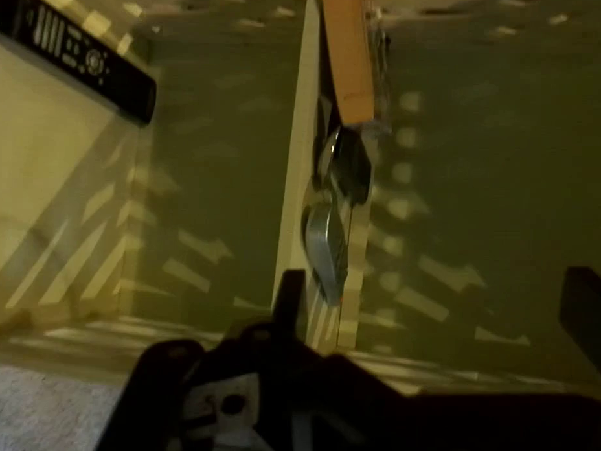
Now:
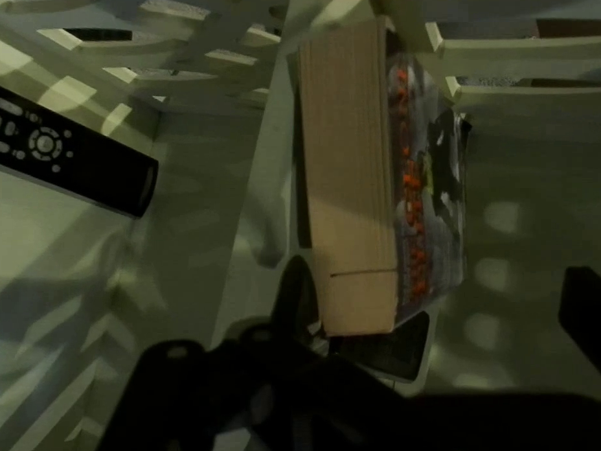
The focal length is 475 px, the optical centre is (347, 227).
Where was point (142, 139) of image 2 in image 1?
[141, 63]
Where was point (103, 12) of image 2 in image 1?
out of view
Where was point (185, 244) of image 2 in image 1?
[189, 141]
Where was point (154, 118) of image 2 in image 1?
[146, 46]
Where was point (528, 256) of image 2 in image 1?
[427, 121]
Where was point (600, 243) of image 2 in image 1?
[466, 109]
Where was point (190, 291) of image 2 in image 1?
[198, 173]
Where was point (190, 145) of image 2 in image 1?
[181, 67]
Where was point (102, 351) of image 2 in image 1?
[130, 227]
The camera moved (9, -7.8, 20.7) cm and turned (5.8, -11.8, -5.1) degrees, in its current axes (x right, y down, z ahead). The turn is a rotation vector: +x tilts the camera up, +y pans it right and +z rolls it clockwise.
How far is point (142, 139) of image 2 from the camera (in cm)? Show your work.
In image 1: (141, 63)
Lens distortion: small
Without the rotation = (141, 63) rotated by (-5.8, 11.8, 5.1) degrees = (265, 111)
Disparity in x = 265 − 142 = 123 px
Pixels from centre = 265 − 347 = -82 px
Depth = (focal length × move right − pixels from centre × move ahead) ÷ disparity = (475 × 9 − (-82) × 20.7) ÷ 123 = (4275 − (-1697.4)) ÷ 123 = 5972.4 ÷ 123 = 48.6 cm
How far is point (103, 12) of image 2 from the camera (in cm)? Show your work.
In image 1: out of view, so can't triangulate
Estimated depth ≈ 29.7 cm
